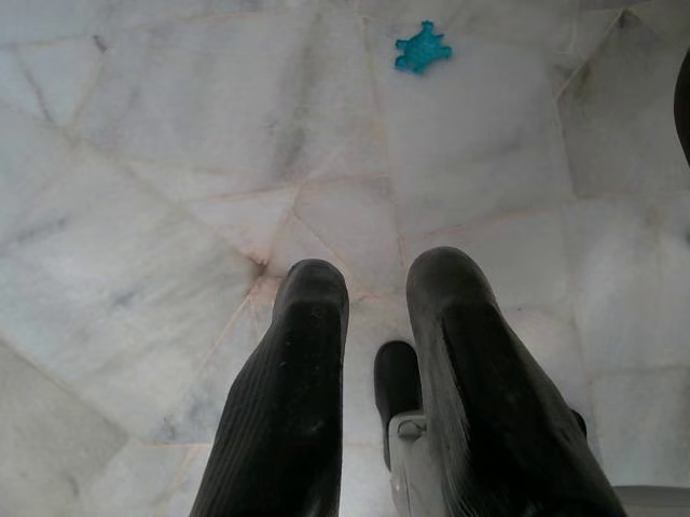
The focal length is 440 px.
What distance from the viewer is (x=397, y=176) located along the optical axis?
683 millimetres

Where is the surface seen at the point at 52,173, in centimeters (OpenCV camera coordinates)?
(-47.0, -13.3, 69.1)

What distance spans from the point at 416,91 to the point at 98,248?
1.838ft

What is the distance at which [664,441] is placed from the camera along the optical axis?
0.650m

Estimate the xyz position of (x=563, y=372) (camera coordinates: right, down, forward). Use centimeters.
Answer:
(32.8, 17.4, 65.8)

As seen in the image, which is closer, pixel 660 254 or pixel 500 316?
pixel 500 316

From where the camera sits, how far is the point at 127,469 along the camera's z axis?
64.7 centimetres

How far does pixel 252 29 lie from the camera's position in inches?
27.91

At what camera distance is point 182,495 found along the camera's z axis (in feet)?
2.106

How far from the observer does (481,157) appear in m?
0.686

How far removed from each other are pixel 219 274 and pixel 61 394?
0.985 feet

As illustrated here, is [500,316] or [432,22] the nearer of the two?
[500,316]

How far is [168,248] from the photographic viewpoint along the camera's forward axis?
67.6cm

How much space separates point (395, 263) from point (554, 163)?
0.302 metres

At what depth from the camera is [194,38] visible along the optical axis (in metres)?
0.710

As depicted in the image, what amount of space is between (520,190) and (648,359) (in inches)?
12.76

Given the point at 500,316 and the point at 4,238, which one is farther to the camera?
the point at 4,238

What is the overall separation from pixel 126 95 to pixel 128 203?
17.9 cm

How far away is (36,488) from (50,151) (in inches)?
20.41

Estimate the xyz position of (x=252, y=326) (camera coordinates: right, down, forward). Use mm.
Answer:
(-144, 106, 663)

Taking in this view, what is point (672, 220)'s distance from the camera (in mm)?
683
